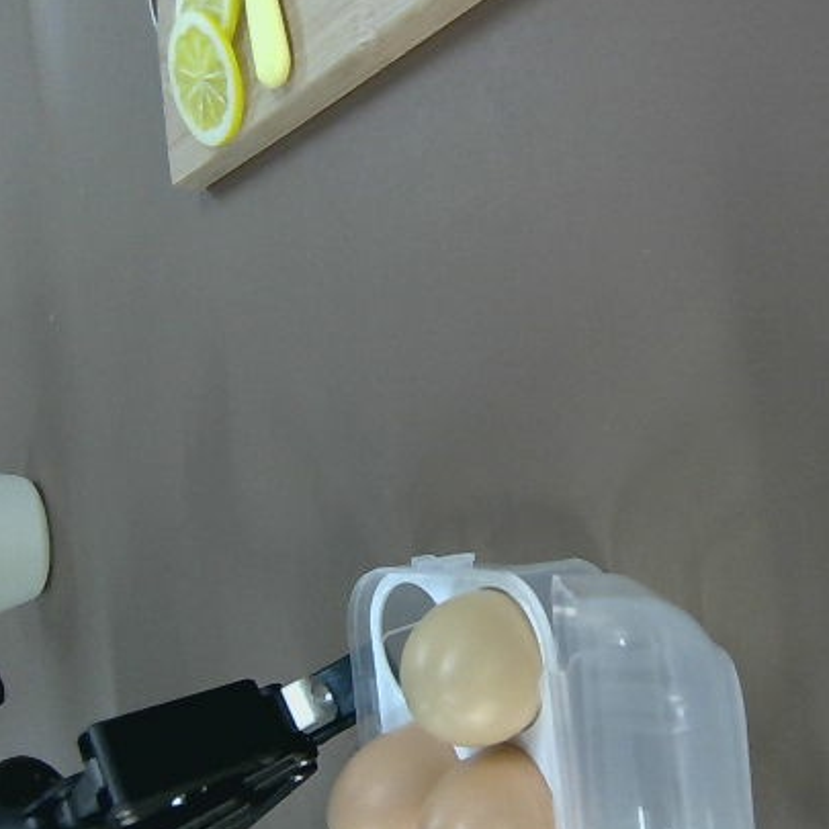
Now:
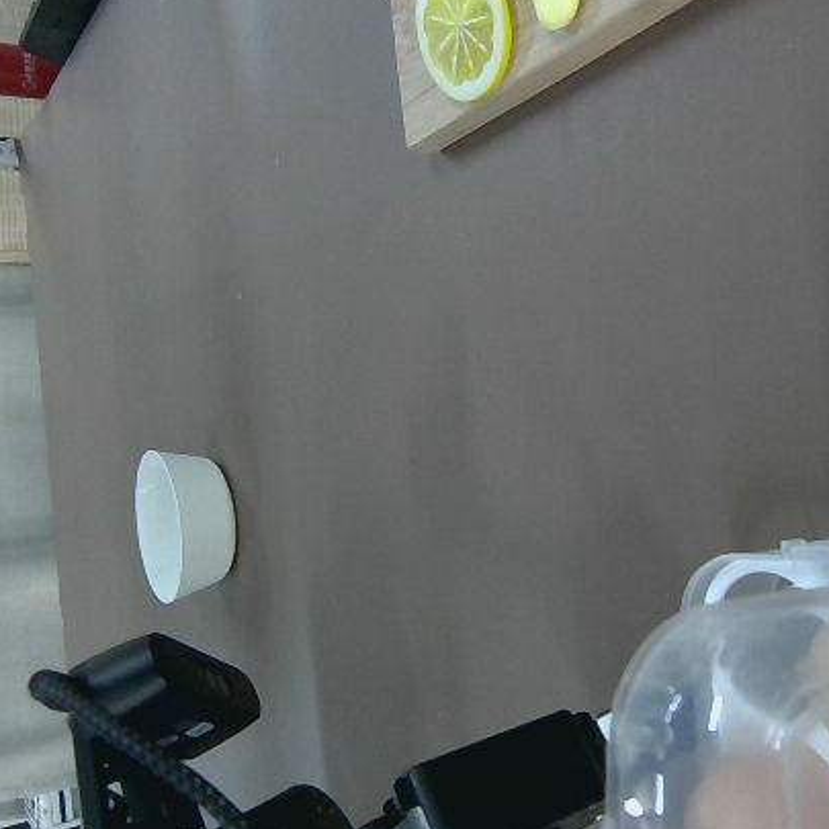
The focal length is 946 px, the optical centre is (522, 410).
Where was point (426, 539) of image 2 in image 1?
[200, 550]
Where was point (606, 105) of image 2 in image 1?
[325, 156]
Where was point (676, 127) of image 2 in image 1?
[372, 179]
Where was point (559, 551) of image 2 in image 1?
[298, 557]
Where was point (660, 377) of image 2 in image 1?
[365, 398]
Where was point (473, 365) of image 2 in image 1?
[233, 386]
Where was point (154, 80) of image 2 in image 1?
out of view
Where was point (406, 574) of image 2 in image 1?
[184, 583]
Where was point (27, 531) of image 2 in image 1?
out of view
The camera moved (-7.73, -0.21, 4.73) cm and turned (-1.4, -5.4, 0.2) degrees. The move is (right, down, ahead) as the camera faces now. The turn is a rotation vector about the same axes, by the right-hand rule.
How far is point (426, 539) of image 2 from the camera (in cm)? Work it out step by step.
Match in image 1: (200, 550)
Lens distortion: small
With the camera's turn undone = (200, 550) rotated by (1.4, 5.4, -0.2) degrees = (298, 524)
Parallax in x = 298 - 426 = -128 px
Pixels from centre = 298 - 522 = -224 px
Depth = (focal length * move right - pixels from centre * move ahead) / parallax = (946 * (-7.73) - (-224) * 4.73) / (-128) = (-7312.58 - (-1059.52)) / (-128) = -6253.06 / (-128) = 48.9 cm
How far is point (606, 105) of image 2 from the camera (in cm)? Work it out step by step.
Match in image 1: (325, 156)
Lens distortion: small
With the camera's turn undone = (325, 156) rotated by (1.4, 5.4, -0.2) degrees = (415, 136)
Parallax in x = 415 - 606 = -191 px
Pixels from centre = 415 - 522 = -107 px
Depth = (focal length * move right - pixels from centre * move ahead) / parallax = (946 * (-7.73) - (-107) * 4.73) / (-191) = (-7312.58 - (-506.11)) / (-191) = -6806.47 / (-191) = 35.6 cm
